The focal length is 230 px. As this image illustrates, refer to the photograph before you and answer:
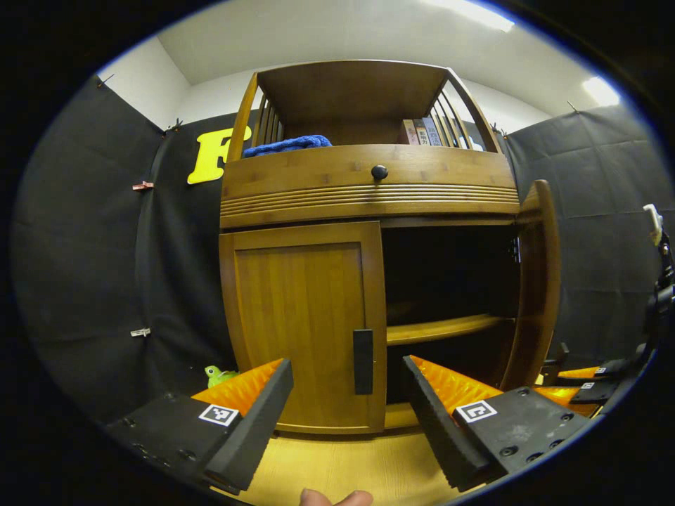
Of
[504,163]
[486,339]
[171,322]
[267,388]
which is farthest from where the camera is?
[171,322]

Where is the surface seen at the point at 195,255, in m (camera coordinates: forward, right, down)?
(0.804, -0.589, 0.009)

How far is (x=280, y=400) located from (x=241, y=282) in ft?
0.980

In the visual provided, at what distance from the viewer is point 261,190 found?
0.370 m

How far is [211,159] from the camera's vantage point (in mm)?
830

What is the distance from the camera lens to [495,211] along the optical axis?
330 mm

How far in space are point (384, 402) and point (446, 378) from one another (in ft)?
1.185

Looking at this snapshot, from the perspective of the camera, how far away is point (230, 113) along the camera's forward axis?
2.886ft

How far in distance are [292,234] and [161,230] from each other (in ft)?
2.750

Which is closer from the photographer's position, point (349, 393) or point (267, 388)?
point (267, 388)

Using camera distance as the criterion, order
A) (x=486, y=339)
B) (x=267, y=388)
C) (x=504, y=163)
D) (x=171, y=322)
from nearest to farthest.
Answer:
(x=267, y=388)
(x=504, y=163)
(x=486, y=339)
(x=171, y=322)

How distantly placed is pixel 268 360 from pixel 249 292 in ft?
0.504

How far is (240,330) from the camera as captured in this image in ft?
1.193

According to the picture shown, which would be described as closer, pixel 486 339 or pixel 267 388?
pixel 267 388

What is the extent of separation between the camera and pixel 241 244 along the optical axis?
367mm

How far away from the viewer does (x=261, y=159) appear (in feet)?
1.236

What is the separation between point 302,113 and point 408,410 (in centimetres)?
116.3

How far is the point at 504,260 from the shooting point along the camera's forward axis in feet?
1.215

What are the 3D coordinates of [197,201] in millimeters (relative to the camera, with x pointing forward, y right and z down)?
(812, -605, -255)

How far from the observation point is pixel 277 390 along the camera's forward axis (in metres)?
0.106

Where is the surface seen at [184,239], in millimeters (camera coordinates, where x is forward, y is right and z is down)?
(801, -654, -66)

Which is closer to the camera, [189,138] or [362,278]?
[362,278]

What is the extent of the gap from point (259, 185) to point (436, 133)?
595 mm
